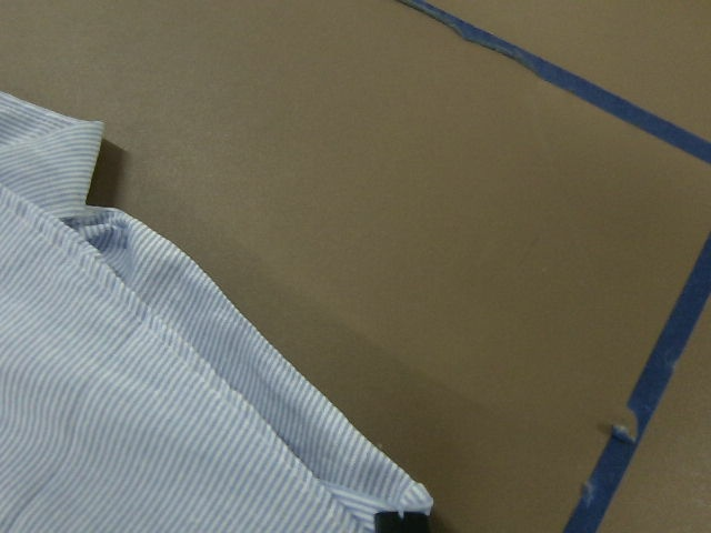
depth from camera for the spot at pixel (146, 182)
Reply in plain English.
Looking through the camera, the spot at pixel (146, 182) is about 9.3 inches away.
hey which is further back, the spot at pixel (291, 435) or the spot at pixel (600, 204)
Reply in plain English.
For the spot at pixel (291, 435) versus the spot at pixel (600, 204), the deeper object is the spot at pixel (600, 204).
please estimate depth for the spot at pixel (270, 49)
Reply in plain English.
The scene depth at the spot at pixel (270, 49) is 10.0 inches.
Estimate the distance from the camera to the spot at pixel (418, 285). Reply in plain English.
The distance between the lens and the spot at pixel (418, 285) is 8.6 inches.
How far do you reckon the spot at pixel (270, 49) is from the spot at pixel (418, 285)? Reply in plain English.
From the spot at pixel (270, 49) to the spot at pixel (418, 285) it is 5.5 inches.
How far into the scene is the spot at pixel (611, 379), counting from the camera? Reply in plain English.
From where the picture was taken, the spot at pixel (611, 379) is about 8.0 inches away.
